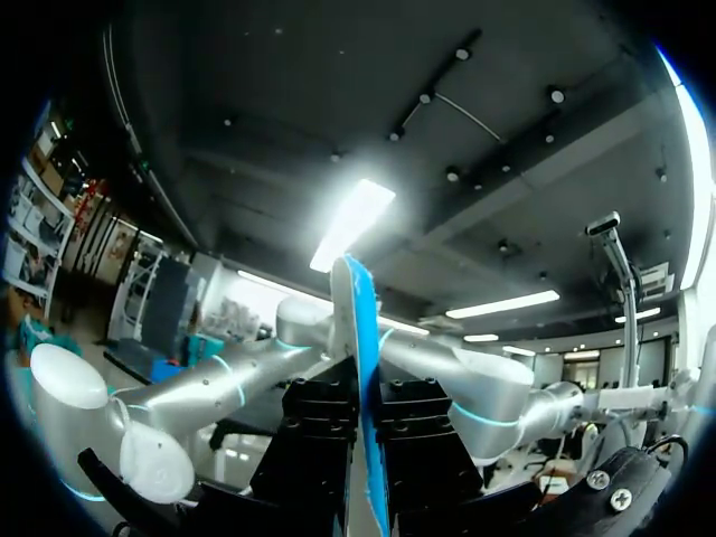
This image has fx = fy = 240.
pixel x=323, y=84 z-depth	5 feet.
pixel x=422, y=175 observed depth	8 feet.
closer to viewer pixel x=189, y=212 vs pixel x=498, y=133	Pixel x=498, y=133.
pixel x=244, y=234 camera distance	14 feet.
estimated depth of pixel x=384, y=246	12 feet.
